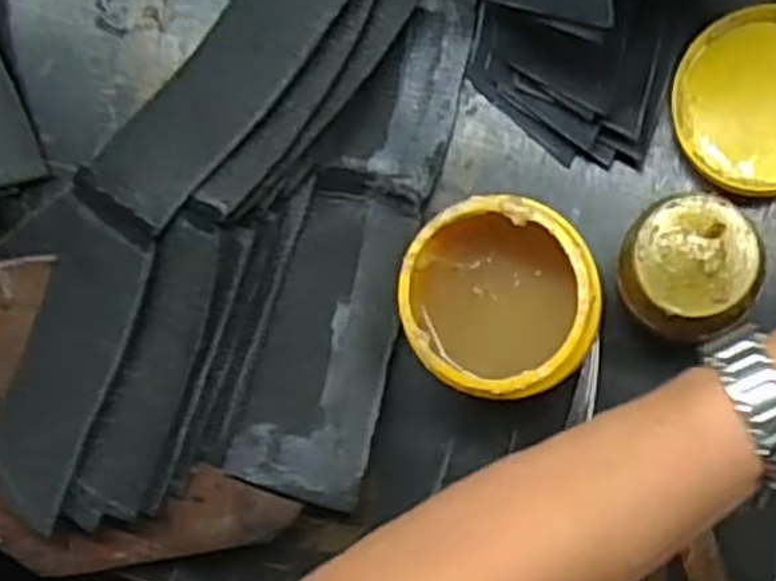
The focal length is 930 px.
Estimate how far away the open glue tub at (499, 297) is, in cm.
45.9
